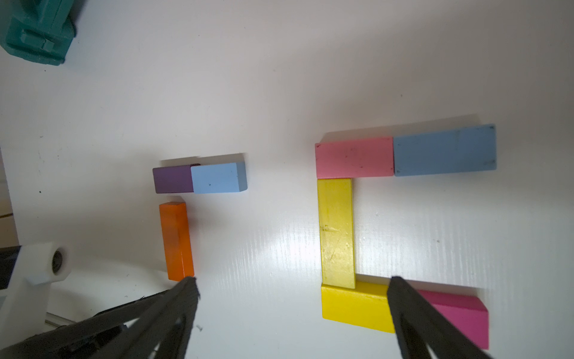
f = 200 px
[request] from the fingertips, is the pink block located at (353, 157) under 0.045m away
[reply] No.
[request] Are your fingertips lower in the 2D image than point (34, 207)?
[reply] Yes.
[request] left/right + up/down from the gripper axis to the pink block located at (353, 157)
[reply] Right by 0.051m / up by 0.029m.
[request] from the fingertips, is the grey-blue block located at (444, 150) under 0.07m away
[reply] No.
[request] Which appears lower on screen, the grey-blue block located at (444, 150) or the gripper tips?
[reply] The gripper tips.
